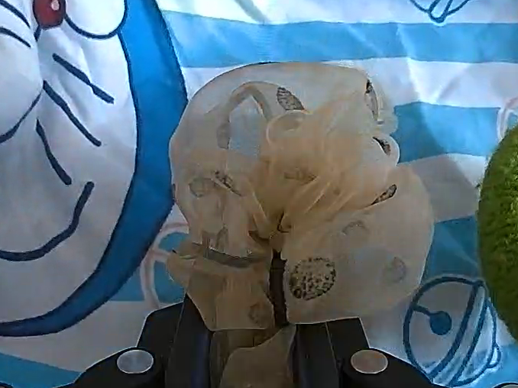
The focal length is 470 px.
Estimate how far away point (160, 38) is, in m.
0.177
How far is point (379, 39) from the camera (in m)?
0.186
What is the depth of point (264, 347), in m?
0.086
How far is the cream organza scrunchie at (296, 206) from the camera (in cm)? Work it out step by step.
Physical span ~ 5.3 cm
Edges: (171, 275), (431, 236)
Apparent span = sqrt((431 - 171)**2 + (275 - 236)**2) = 263 px
Distance from the camera = focal length * physical span / apparent span = 470 * 5.3 / 263 = 9.5 cm
